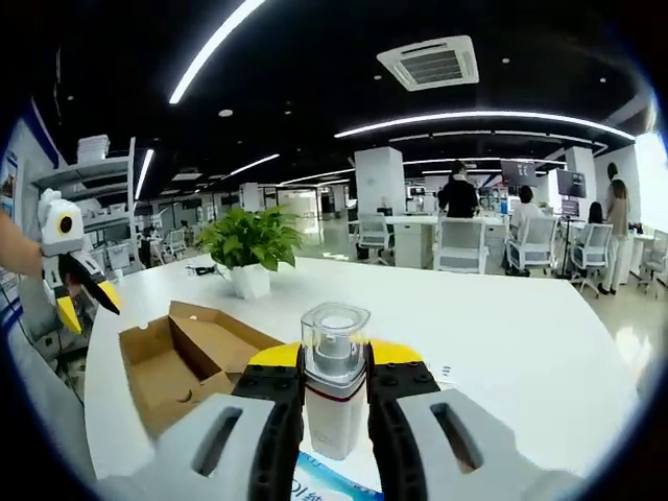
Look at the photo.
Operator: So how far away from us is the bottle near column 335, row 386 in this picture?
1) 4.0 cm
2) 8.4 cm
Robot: 2)
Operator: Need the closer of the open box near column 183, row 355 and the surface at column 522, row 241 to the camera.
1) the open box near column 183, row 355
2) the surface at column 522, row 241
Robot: 1)
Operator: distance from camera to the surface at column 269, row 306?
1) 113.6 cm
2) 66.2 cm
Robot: 2)
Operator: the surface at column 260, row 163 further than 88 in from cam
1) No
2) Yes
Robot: 2)
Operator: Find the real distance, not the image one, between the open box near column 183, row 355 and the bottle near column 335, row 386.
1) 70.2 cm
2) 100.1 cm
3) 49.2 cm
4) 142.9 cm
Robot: 3)
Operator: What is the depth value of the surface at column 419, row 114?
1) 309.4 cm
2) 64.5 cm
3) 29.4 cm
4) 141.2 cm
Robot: 1)
